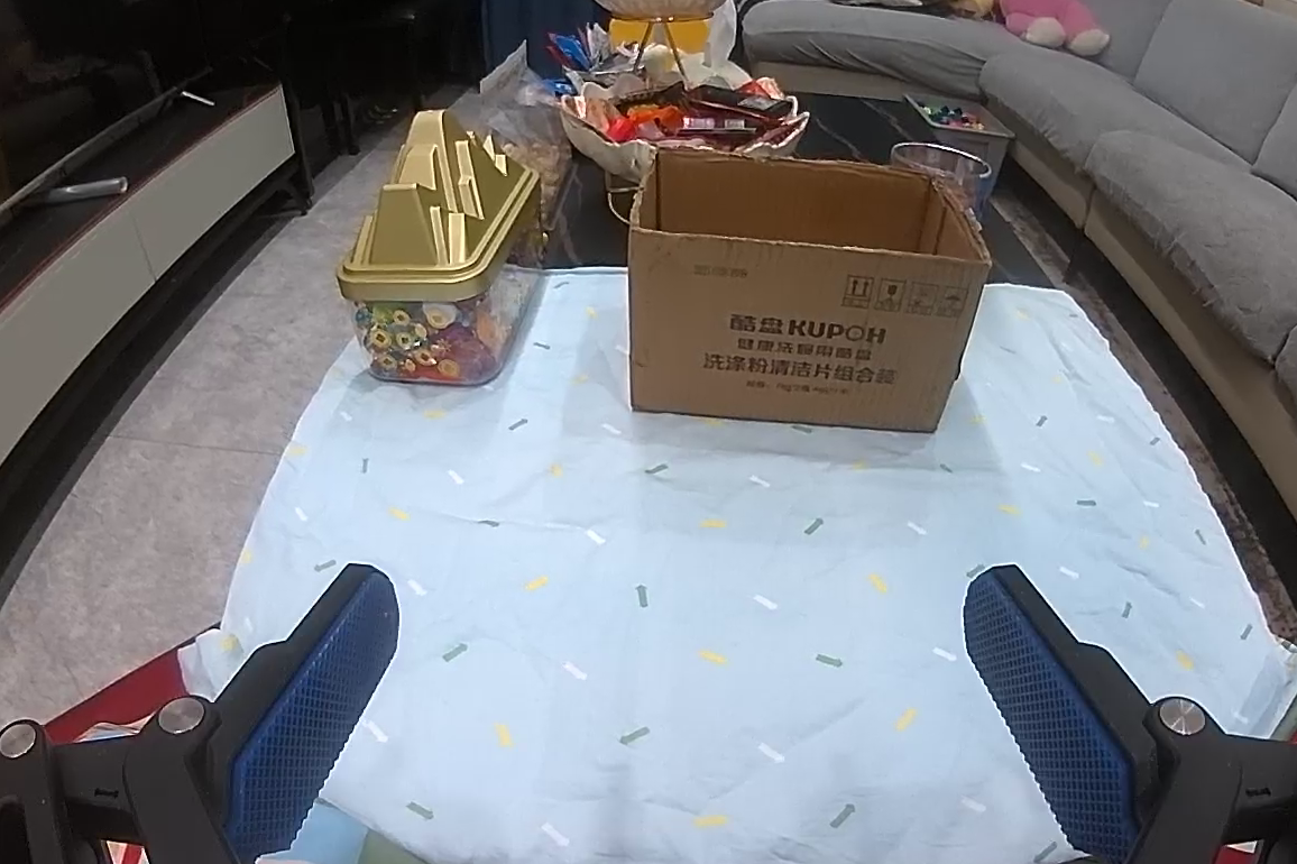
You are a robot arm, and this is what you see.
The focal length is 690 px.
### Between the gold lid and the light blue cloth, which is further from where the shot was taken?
It's the gold lid.

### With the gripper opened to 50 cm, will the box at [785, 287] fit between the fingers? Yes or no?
yes

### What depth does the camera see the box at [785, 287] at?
That's 42.7 cm.

